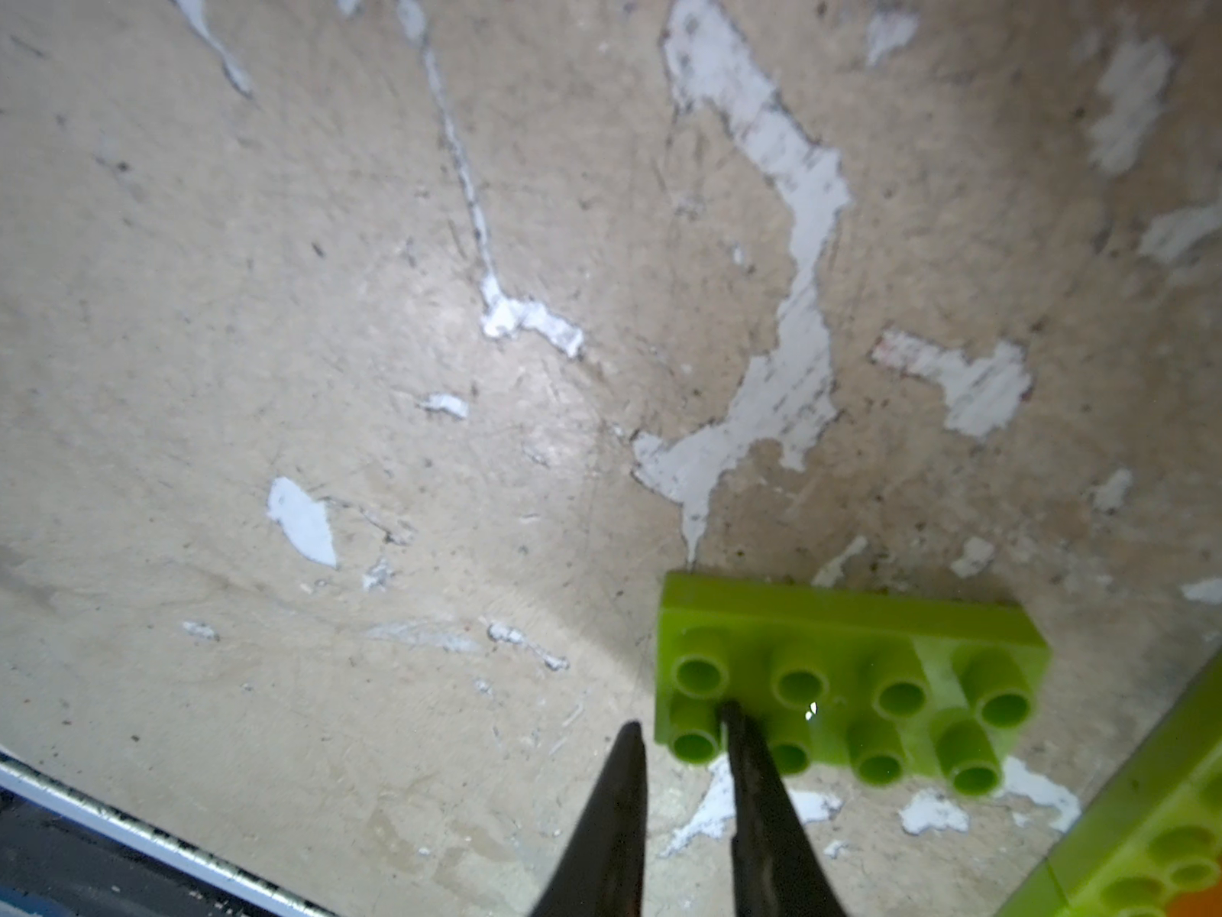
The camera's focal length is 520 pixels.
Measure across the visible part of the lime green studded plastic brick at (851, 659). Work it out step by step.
True span ≈ 3.2 cm
Edges: (841, 765), (858, 593)
Apparent span = √((858 - 841)² + (765 - 593)²) = 173 px
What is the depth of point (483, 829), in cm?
13.2
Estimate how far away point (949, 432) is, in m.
0.078
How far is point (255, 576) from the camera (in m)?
0.102
